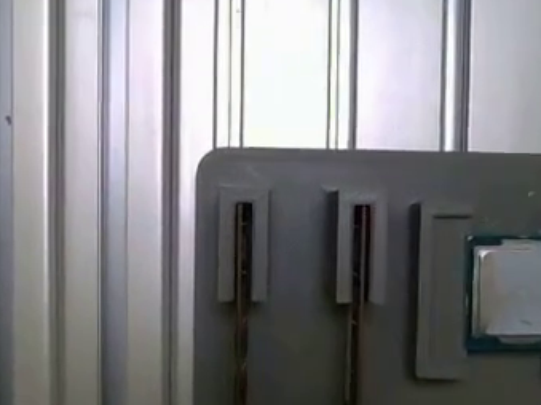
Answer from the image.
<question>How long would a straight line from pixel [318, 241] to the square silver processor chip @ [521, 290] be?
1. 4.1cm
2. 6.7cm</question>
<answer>2</answer>
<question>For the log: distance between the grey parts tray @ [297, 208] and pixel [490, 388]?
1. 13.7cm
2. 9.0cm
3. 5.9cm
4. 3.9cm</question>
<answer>2</answer>
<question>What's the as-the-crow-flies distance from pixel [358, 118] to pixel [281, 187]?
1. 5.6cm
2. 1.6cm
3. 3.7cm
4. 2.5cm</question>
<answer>3</answer>
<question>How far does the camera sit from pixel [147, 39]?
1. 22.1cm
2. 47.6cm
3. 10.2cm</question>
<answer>1</answer>
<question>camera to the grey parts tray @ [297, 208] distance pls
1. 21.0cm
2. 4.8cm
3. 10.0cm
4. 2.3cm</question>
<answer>1</answer>
